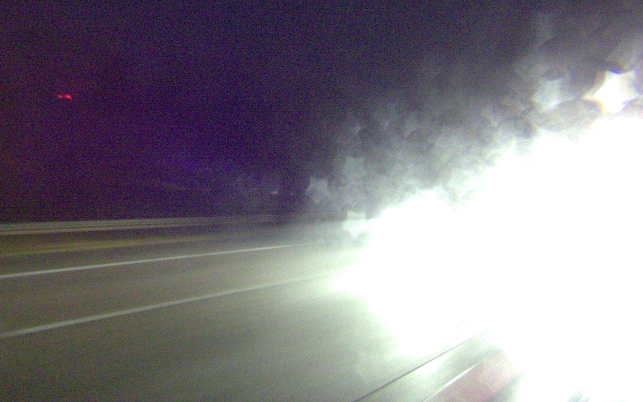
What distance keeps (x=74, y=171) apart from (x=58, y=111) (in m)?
4.12

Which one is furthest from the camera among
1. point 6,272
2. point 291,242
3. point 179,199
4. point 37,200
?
point 179,199

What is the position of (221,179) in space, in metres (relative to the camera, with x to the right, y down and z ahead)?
(-5.79, -1.22, 20.61)

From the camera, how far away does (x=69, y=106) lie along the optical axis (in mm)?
15529

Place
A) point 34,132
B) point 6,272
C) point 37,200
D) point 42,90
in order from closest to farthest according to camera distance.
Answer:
point 6,272 < point 42,90 < point 37,200 < point 34,132

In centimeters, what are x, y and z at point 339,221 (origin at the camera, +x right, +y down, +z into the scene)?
(102, 110, 2029)

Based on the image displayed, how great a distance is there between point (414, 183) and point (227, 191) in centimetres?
1624

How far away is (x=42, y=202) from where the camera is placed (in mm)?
16093

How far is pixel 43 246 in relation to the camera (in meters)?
9.56

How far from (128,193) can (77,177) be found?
2964 millimetres

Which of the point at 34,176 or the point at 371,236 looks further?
the point at 34,176

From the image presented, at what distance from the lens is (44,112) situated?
51.6 feet

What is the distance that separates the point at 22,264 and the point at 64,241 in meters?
2.57

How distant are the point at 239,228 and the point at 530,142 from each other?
1834 inches

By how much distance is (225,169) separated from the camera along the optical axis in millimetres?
21187

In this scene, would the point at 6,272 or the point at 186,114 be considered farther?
the point at 186,114

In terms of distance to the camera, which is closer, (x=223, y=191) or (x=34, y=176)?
(x=34, y=176)

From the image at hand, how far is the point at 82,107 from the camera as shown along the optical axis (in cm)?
1690

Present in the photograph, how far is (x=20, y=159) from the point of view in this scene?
1482 cm

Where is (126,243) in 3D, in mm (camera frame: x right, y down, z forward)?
(-5955, 1261, 10825)

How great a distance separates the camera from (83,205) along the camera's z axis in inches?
587

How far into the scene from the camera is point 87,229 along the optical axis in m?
10.7

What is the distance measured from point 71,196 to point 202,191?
589cm
